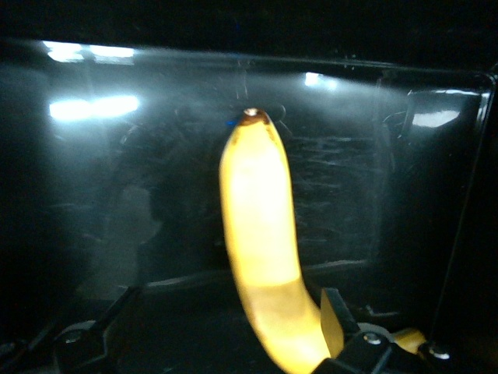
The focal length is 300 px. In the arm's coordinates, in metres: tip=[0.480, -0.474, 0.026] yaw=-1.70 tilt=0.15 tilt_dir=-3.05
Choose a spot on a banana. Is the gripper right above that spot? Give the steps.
Banana: pixel (260, 257)
Spot straight below the gripper: (233, 274)
Offset right in the image: about 0.015 m
Offset up in the image: about 0.031 m
Image right, in the arm's axes = (cos(yaw), sin(yaw)) = (cos(-1.70), sin(-1.70)) = (-0.129, -0.992)
Image up, in the arm's axes = (-sin(yaw), cos(yaw)) = (0.992, -0.129)
Move = offset right * image right + offset up * image up = 0.015 * (-0.129, -0.992) + 0.031 * (0.992, -0.129) = (0.029, -0.019) m
Goal = tip + move = (0.480, -0.474) + (0.029, -0.019) = (0.509, -0.493) m
Length of the move = sqrt(0.029^2 + (-0.019)^2) = 0.035 m
Lined up (within 0.02 m)? 0.035 >= 0.02, so no
